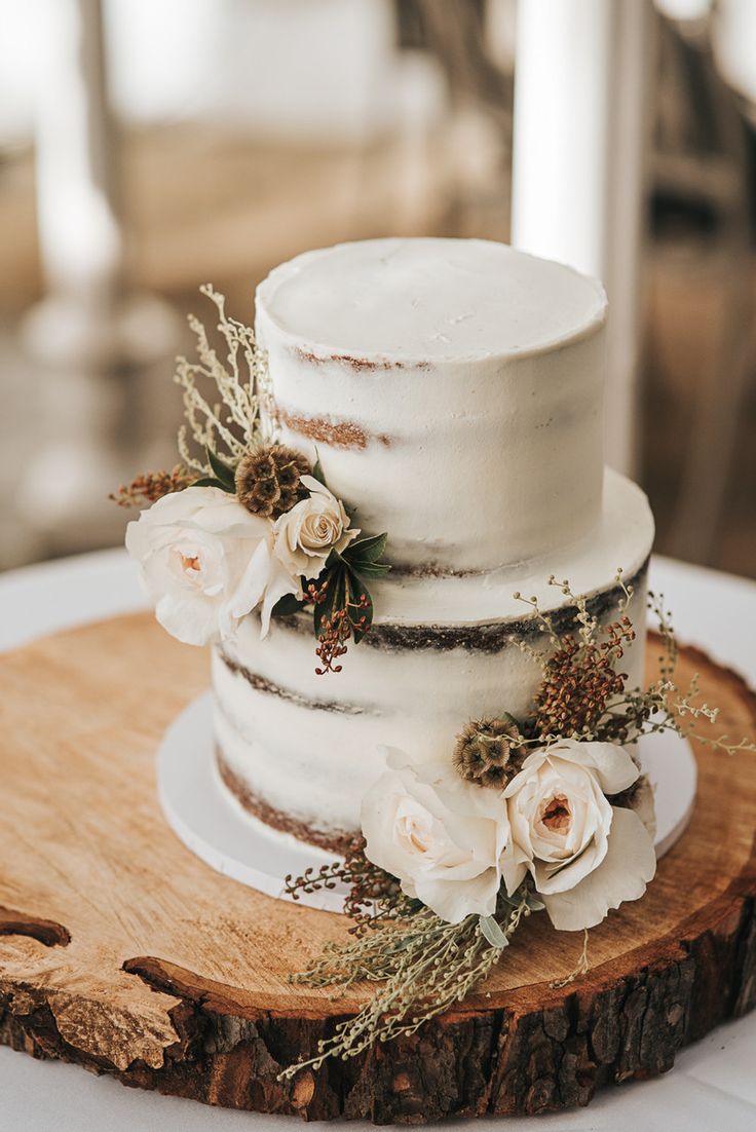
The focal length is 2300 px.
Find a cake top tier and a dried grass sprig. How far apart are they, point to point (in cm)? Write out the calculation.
Cake top tier: at (430, 299), depth ≈ 103.9 cm
Dried grass sprig: at (407, 974), depth ≈ 100.1 cm
Difference across the image ≈ 29.8 cm
Depth difference = 103.9 - 100.1 = 3.8 cm
Distance = √(difference across the image² + depth difference²) = √(29.8² + 3.8²) = 30.0 cm
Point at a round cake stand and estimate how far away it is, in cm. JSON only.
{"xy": [289, 855], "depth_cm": 110.5}
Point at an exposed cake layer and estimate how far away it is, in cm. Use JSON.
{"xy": [407, 675], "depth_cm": 103.9}
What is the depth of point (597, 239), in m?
1.482
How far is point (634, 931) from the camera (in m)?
1.049
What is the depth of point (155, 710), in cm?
126.2
